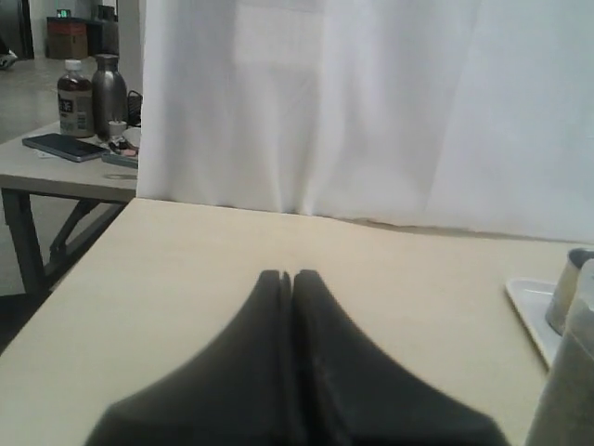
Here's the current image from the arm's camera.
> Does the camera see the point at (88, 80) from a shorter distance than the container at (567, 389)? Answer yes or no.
No.
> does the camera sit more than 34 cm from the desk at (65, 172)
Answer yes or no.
Yes.
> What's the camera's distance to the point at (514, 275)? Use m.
Roughly 0.596 m.
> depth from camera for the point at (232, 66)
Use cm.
Roughly 61.8 cm.
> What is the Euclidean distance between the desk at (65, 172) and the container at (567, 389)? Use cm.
Roughly 78.2 cm.
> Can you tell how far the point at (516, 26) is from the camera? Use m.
Roughly 0.582 m.
